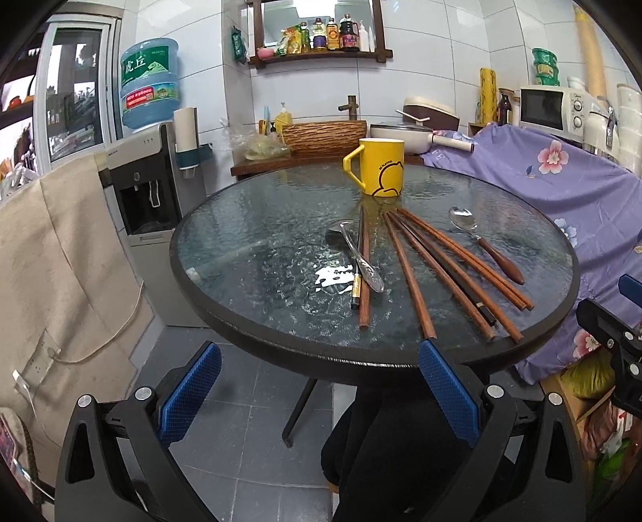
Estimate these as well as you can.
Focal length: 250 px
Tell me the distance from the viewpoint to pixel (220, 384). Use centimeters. 87 cm, roughly.
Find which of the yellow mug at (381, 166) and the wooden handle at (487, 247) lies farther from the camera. The yellow mug.
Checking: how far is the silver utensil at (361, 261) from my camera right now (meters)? The silver utensil at (361, 261) sits about 0.24 m away.
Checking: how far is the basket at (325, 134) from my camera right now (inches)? That's 34 in.
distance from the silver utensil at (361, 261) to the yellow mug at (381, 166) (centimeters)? My estimate is 25 cm.
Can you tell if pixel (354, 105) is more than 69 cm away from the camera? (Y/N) Y
